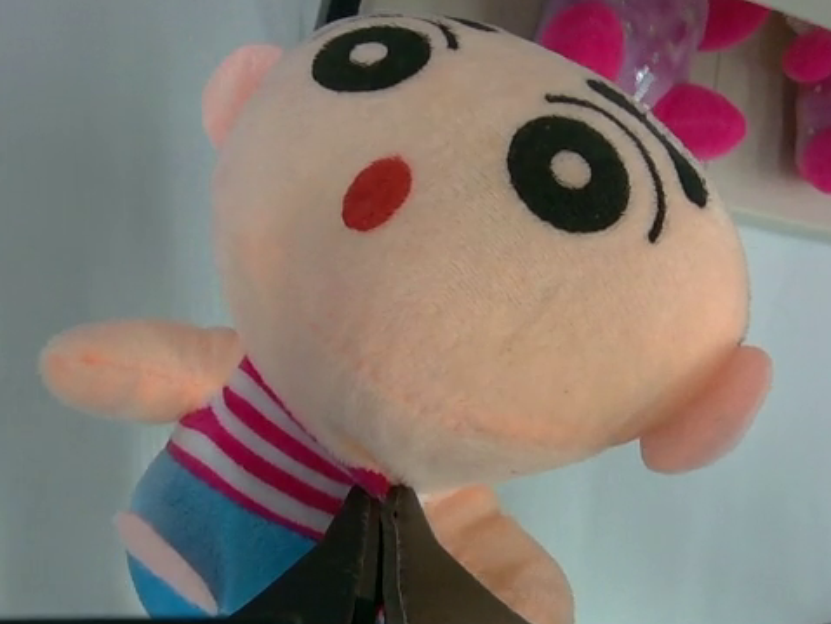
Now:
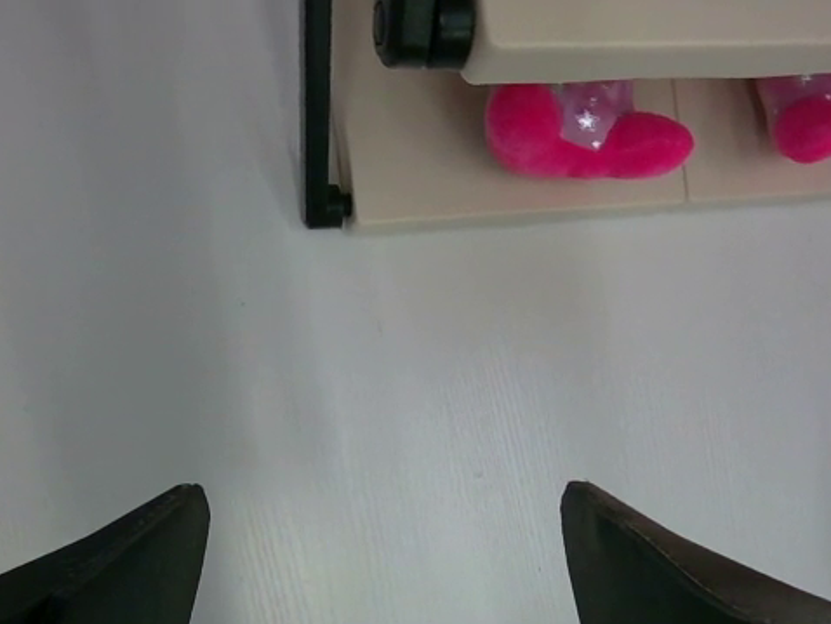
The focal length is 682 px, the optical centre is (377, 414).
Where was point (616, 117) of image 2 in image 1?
[672, 84]
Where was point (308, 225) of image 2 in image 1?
hidden
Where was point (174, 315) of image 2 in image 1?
[122, 175]
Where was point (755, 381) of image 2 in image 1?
hidden
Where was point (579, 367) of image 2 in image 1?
hidden
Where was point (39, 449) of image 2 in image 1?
out of view
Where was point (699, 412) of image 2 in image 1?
hidden
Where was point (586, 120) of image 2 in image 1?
[643, 76]
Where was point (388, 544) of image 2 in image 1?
hidden
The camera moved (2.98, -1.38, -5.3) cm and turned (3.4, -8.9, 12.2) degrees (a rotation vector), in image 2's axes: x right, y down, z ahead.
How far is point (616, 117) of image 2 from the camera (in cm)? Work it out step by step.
Match in image 1: (672, 84)
Lens distortion: small
With the camera's turn undone = (672, 84) rotated by (-3.4, 8.9, -12.2) degrees = (717, 42)
Disparity in x = 717 - 616 = 101 px
Pixels from centre = 717 - 377 = 340 px
Depth = (focal length * move right - pixels from centre * move ahead) / disparity = (682 * 2.98 - 340 * (-5.3)) / 101 = (2032.36 - (-1802)) / 101 = 3834.36 / 101 = 38.0 cm
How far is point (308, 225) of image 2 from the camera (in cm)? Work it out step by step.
Match in image 1: hidden, so can't triangulate
Estimated depth ≈ 41.3 cm
